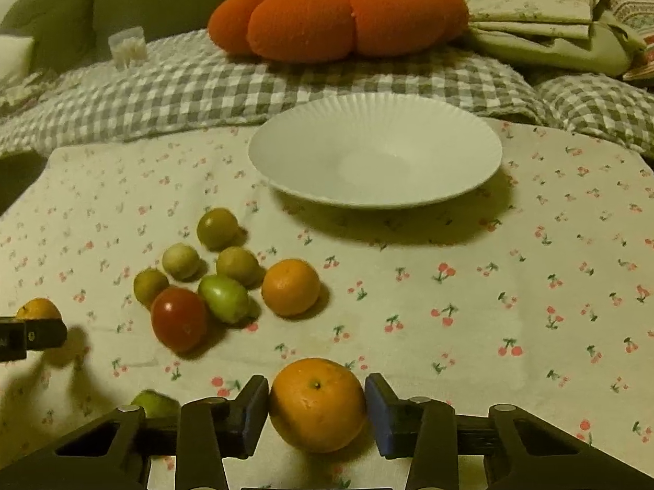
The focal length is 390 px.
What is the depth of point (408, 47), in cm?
37.9
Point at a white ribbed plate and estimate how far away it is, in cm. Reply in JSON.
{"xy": [368, 151], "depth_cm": 35.1}
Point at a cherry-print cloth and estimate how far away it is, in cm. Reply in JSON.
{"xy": [562, 292], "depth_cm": 22.0}
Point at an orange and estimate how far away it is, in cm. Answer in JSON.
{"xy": [316, 406], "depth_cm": 12.8}
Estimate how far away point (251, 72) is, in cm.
43.0
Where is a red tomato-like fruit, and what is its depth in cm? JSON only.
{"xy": [179, 311], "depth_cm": 20.8}
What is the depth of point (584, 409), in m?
0.164
